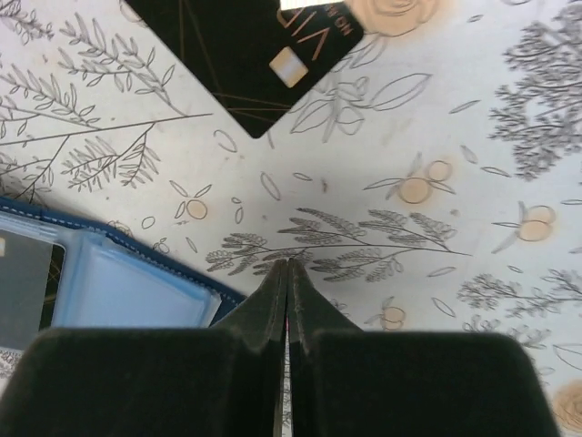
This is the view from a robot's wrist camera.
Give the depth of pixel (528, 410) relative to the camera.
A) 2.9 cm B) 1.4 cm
A)
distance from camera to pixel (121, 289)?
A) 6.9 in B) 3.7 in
A)
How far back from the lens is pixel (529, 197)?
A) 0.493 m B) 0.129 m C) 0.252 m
B)
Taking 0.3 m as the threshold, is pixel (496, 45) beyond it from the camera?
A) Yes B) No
B)
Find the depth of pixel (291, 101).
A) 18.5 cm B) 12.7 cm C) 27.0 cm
B)
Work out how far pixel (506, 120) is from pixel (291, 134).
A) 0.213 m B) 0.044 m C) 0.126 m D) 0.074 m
D)
